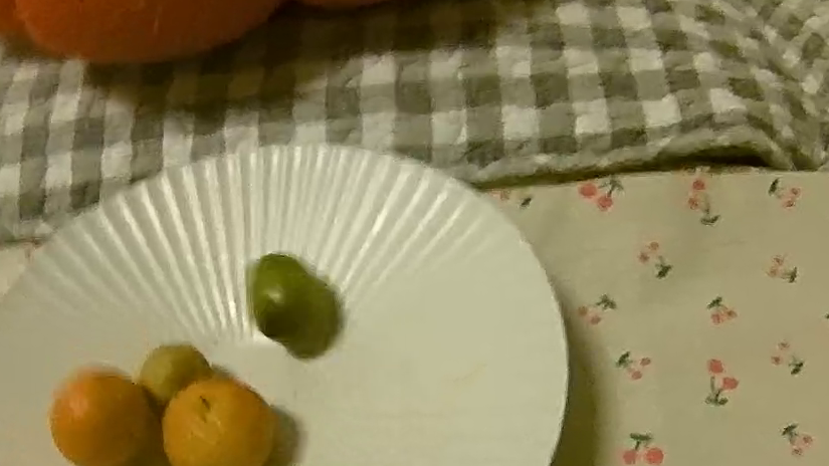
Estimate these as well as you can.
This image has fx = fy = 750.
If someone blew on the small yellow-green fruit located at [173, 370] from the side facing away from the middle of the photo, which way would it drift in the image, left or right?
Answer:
right
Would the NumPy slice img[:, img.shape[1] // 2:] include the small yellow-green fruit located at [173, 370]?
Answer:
no
